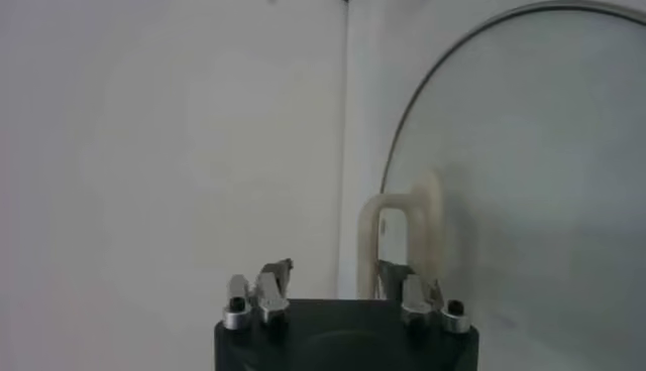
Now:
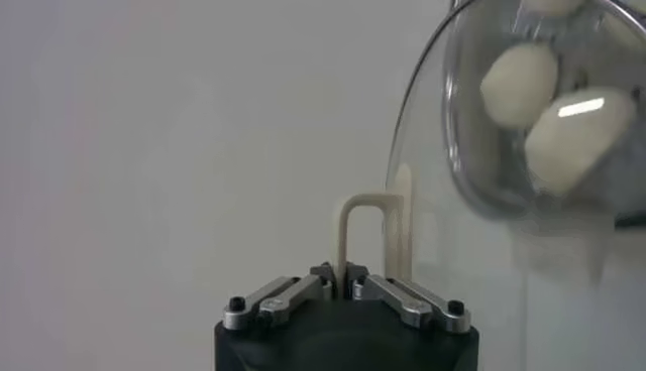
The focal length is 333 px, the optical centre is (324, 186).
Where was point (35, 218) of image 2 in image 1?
out of view
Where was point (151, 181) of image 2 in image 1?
out of view
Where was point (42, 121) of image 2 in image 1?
out of view
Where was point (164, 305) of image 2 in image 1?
out of view
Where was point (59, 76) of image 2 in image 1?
out of view
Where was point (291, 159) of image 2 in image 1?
[56, 14]
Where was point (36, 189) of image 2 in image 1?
out of view
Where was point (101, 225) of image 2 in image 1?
out of view
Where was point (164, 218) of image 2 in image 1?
out of view
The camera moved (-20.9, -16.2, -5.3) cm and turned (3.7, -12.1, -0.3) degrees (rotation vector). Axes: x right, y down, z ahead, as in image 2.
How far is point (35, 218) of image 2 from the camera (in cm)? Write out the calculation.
Same point in image 1: out of view, so can't triangulate
Estimated depth ≈ 62.0 cm
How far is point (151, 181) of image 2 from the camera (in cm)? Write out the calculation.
Same point in image 1: out of view, so can't triangulate
Estimated depth ≈ 61.3 cm
